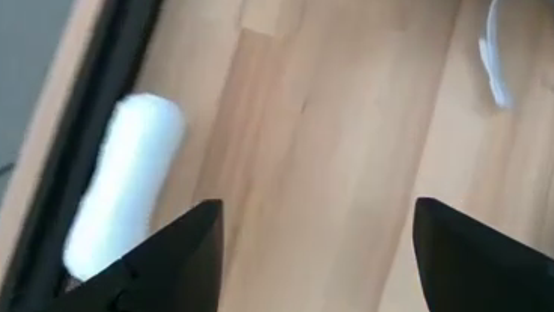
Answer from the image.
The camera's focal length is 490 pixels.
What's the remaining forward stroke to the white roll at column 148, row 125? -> 3.5 in
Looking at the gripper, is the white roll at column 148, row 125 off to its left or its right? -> left
